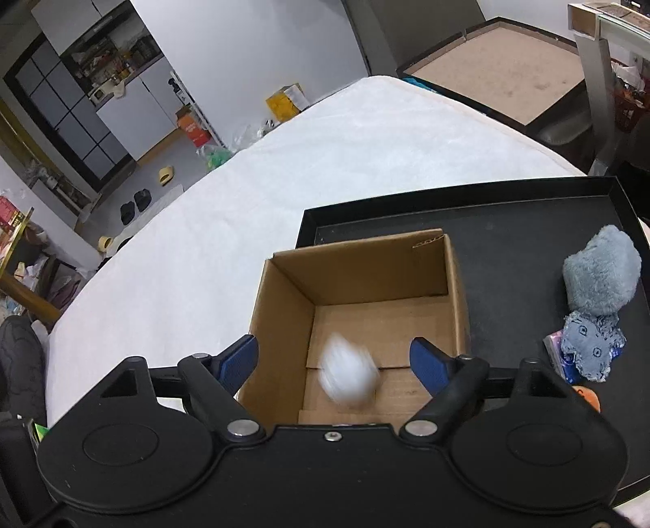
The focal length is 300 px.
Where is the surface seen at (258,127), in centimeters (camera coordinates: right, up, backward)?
(-36.6, 69.3, -135.5)

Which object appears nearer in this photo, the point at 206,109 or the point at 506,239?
the point at 506,239

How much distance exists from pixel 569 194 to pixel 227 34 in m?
1.466

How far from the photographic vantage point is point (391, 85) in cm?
54.2

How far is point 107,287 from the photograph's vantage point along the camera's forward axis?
545 millimetres

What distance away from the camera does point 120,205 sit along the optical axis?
6.508 feet

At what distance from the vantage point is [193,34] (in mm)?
955

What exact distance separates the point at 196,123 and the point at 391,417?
83.79 inches

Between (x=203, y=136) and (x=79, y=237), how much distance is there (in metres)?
1.086

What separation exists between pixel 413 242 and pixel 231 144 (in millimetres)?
1441

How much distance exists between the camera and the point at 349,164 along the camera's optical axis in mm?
457

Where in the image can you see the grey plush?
[601,276]

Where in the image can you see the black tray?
(507, 227)

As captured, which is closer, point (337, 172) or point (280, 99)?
point (337, 172)

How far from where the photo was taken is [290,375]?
0.254 meters

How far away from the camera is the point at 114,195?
219.4cm

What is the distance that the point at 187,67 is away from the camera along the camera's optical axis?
1.057m

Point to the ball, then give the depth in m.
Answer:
(350, 375), 0.249 m

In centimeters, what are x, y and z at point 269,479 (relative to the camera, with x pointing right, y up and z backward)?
(-1.1, -3.7, -4.2)
